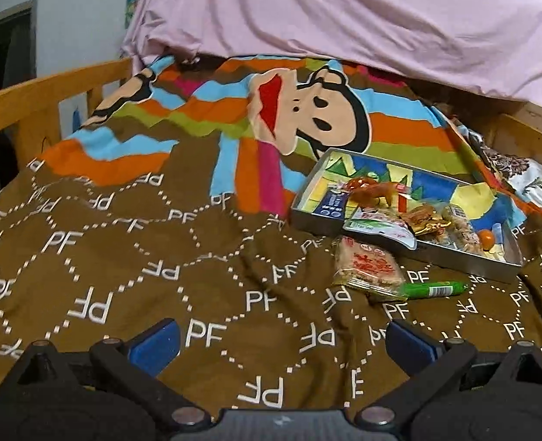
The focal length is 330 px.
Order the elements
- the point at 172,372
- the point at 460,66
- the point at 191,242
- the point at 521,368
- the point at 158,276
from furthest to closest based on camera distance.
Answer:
the point at 460,66, the point at 191,242, the point at 158,276, the point at 172,372, the point at 521,368

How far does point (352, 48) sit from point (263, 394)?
0.88m

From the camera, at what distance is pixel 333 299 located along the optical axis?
30.1cm

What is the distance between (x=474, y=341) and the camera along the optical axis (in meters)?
0.28

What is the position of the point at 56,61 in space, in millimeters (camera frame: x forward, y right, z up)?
(1032, -921, 699)

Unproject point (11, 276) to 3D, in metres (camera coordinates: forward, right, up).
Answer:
(0.210, -0.228, -0.043)

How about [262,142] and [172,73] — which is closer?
[262,142]

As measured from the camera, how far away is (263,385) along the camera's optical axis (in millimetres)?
213

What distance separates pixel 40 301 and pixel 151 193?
0.20 meters

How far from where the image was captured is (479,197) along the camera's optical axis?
0.53 m

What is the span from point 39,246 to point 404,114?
0.78 m

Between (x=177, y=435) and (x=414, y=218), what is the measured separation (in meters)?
0.46

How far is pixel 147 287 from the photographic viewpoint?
0.25 meters

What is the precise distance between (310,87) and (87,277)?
2.169ft

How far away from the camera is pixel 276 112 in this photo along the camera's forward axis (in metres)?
0.66

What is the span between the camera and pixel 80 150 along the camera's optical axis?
425mm

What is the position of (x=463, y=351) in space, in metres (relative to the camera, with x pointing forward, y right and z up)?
(0.078, 0.058, -0.038)

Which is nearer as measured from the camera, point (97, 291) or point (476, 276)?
point (97, 291)

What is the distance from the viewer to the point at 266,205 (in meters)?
0.46

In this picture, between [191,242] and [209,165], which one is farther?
[209,165]

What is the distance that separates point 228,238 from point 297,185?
186mm

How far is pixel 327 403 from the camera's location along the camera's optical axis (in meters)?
0.21

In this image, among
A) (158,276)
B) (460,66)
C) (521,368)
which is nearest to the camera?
(521,368)
